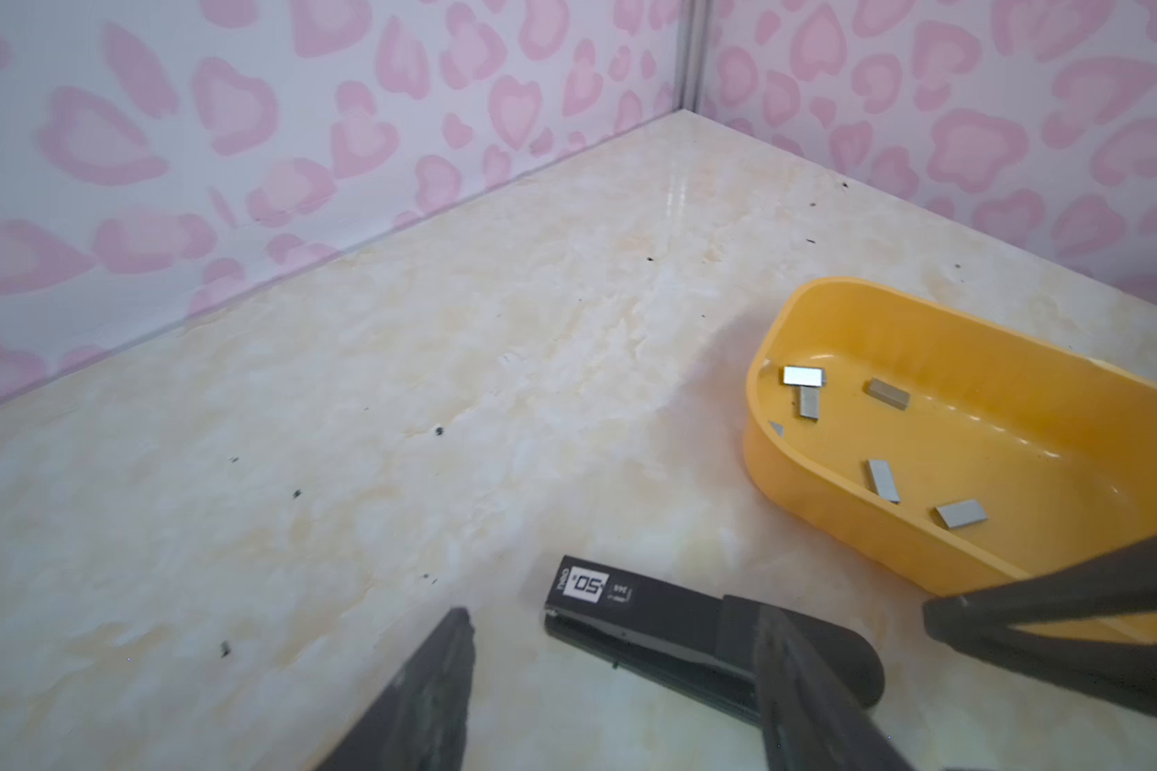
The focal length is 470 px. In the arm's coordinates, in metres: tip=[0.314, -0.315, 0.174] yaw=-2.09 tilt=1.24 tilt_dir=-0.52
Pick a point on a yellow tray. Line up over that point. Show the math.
Yellow tray: at (826, 500)
Going straight down, the gripper lands at: (602, 755)
Gap right in the picture ≈ 0.117 m
Gap up in the picture ≈ 0.093 m
Picture right, in the arm's axes = (cos(yaw), sin(yaw)) = (cos(-2.09), sin(-2.09)) = (-0.496, -0.868)
Picture up, in the arm's axes = (-sin(yaw), cos(yaw)) = (0.868, -0.496)
Move = gap right × picture right + gap up × picture up = 0.117 × (-0.496, -0.868) + 0.093 × (0.868, -0.496) = (0.023, -0.148) m
Target = tip + move = (0.314, -0.315) + (0.023, -0.148) = (0.337, -0.463) m
Length of the move = √(0.023² + (-0.148)²) = 0.150 m
Already lined up (within 0.02 m)? 0.150 ≥ 0.02, so no
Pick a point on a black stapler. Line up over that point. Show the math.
Black stapler: at (654, 618)
Going straight down, the gripper lands at: (602, 755)
Gap right in the picture ≈ 0.023 m
Gap up in the picture ≈ 0.041 m
Picture right, in the arm's axes = (cos(yaw), sin(yaw)) = (cos(-2.09), sin(-2.09)) = (-0.496, -0.868)
Picture up, in the arm's axes = (-sin(yaw), cos(yaw)) = (0.868, -0.496)
Move = gap right × picture right + gap up × picture up = 0.023 × (-0.496, -0.868) + 0.041 × (0.868, -0.496) = (0.024, -0.040) m
Target = tip + move = (0.314, -0.315) + (0.024, -0.040) = (0.338, -0.355) m
Length of the move = √(0.024² + (-0.040)²) = 0.047 m
Already lined up (within 0.02 m)? 0.047 ≥ 0.02, so no
